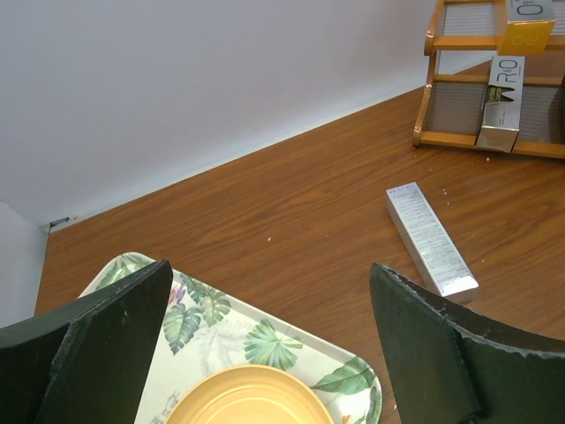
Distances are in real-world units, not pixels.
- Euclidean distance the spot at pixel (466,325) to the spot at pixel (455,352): 0.4 in
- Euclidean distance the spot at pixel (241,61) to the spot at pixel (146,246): 13.6 in
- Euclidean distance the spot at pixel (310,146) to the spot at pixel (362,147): 3.7 in
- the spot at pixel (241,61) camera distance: 22.3 in
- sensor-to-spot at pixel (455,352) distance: 2.9 in
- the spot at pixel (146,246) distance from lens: 22.4 in
